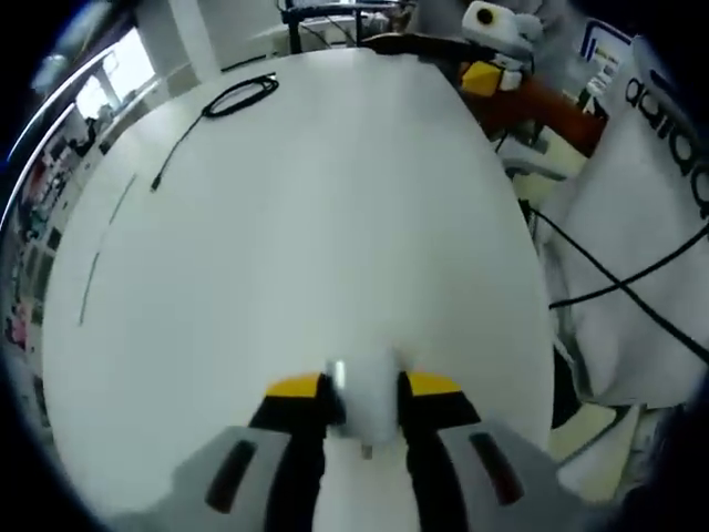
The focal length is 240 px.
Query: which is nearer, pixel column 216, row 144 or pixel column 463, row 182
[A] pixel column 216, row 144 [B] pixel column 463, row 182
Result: B
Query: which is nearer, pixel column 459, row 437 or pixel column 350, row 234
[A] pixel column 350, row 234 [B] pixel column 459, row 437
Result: B
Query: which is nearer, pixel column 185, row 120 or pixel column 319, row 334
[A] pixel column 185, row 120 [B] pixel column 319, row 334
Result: B
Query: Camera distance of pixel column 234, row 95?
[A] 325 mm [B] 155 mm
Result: A
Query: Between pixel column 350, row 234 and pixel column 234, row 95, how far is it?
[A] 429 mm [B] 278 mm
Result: A
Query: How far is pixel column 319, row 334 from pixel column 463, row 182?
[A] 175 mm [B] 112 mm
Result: A
